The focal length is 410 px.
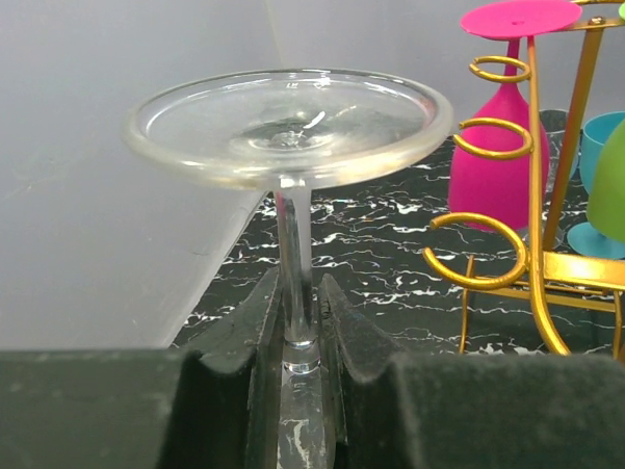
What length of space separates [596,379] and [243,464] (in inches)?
2.20

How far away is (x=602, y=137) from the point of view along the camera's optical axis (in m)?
0.474

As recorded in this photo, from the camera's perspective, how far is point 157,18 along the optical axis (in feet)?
1.939

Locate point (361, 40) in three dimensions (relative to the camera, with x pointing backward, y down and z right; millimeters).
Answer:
(-812, -390, 98)

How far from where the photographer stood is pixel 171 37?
24.31 inches

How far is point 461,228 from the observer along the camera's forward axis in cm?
62.1

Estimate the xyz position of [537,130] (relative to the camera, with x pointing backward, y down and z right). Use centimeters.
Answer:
(-18.5, -4.7, 10.2)

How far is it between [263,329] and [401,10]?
81.0cm

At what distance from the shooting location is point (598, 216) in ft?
1.161

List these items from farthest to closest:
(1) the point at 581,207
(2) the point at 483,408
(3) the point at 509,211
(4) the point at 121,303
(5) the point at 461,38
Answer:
(5) the point at 461,38
(1) the point at 581,207
(4) the point at 121,303
(3) the point at 509,211
(2) the point at 483,408

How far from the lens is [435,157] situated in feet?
2.565

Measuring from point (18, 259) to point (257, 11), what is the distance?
2.145ft

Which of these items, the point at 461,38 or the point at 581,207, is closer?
the point at 581,207

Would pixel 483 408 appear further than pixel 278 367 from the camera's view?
No

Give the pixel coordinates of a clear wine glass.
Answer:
(288, 125)

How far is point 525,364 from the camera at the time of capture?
3.4cm

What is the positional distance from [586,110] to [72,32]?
0.837 m

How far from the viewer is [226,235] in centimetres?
73.1
